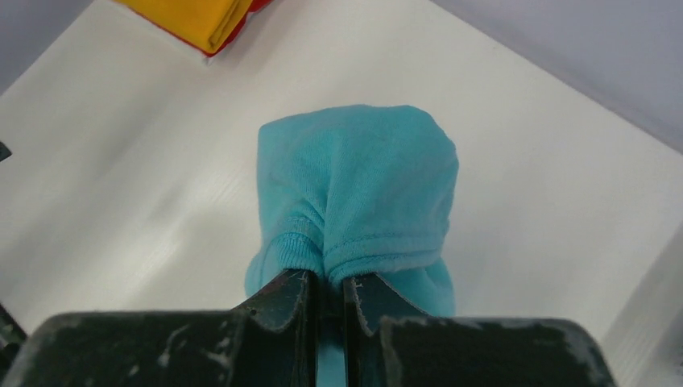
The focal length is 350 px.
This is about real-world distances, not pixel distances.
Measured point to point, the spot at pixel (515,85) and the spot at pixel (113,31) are 23.4 in apart.
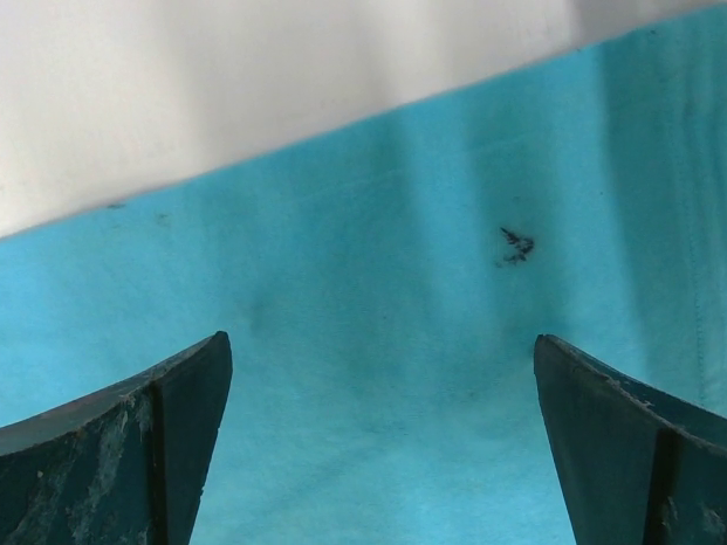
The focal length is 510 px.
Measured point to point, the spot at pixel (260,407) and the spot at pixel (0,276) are 3.8 in apart.
